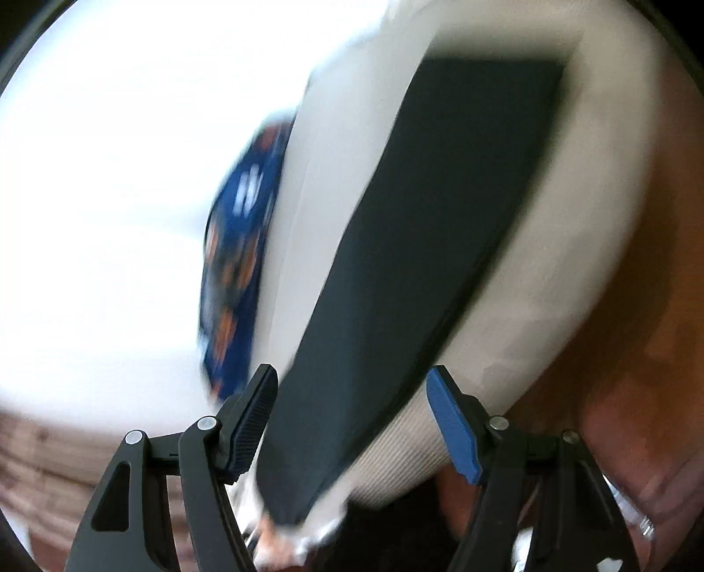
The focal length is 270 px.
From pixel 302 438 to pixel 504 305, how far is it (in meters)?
0.306

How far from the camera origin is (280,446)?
1.320 feet

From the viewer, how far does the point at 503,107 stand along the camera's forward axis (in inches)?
4.46

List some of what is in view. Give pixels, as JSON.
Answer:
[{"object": "pants", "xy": [418, 264]}]

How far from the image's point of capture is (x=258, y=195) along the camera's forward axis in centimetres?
54.7

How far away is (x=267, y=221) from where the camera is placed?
22.86 inches

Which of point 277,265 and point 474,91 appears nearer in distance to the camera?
point 474,91

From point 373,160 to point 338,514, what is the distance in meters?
0.386

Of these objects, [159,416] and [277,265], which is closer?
[277,265]

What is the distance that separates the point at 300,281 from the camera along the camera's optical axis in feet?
1.267

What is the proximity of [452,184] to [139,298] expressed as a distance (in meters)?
0.883

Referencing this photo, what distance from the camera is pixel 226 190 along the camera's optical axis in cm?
57.0

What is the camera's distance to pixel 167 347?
782 millimetres

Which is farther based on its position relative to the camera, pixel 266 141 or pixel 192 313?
pixel 192 313

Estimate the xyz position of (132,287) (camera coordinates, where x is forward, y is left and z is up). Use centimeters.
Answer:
(62.6, 66.9, 3.4)

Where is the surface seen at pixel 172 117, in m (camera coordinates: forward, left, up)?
(0.444, 0.441, 0.447)

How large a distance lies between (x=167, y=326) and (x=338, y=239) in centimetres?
76.4

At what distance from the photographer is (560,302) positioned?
0.101 metres
